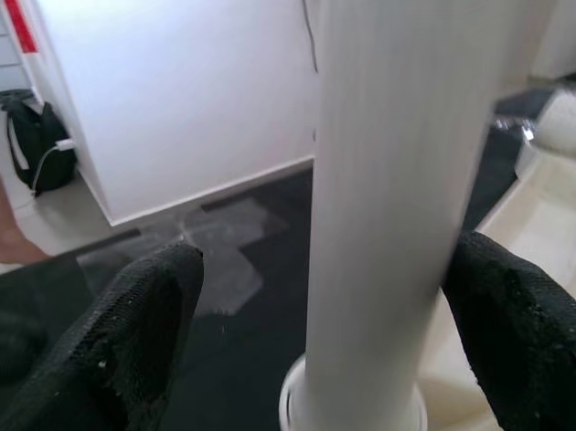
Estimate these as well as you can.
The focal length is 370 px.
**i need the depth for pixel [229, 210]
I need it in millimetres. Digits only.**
327

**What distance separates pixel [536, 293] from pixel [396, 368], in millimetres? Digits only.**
45

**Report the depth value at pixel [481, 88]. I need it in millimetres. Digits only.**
69

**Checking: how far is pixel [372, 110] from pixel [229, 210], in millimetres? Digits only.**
268

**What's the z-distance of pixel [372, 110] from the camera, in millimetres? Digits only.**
69

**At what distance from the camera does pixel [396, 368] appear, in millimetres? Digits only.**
97

